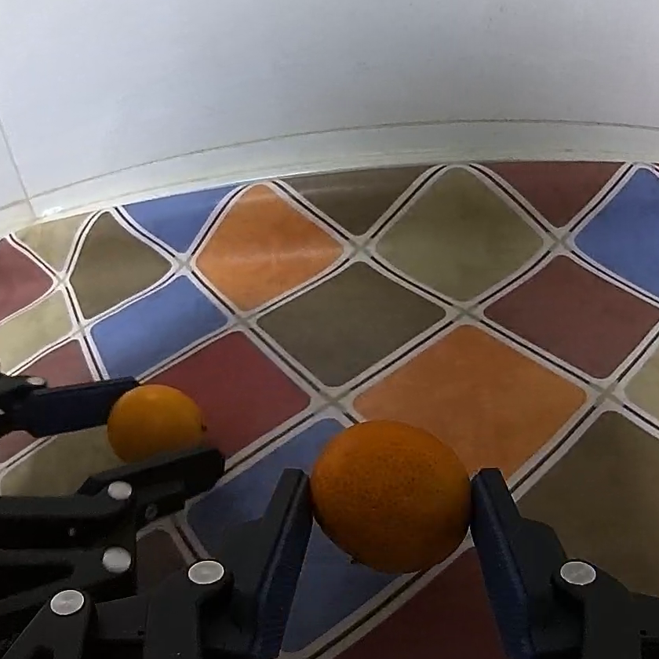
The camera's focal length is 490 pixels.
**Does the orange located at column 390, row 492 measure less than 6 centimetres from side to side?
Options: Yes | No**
Yes

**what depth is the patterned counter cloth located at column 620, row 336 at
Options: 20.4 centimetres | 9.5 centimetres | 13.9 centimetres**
20.4 centimetres

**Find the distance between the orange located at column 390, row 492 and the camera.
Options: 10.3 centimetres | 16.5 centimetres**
10.3 centimetres

